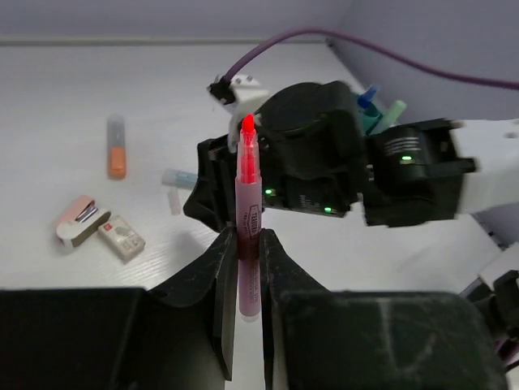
Estimate the white eraser at (122,237)'s real width, not how big it looks in the image. 0.032 m.
Who is nearer to the camera, the orange marker at (116,141) or the pink pen at (247,182)? The pink pen.
How long is the white eraser at (122,237) from one end to the other? 0.056 m.
the depth at the white eraser at (122,237)? 0.396 m.
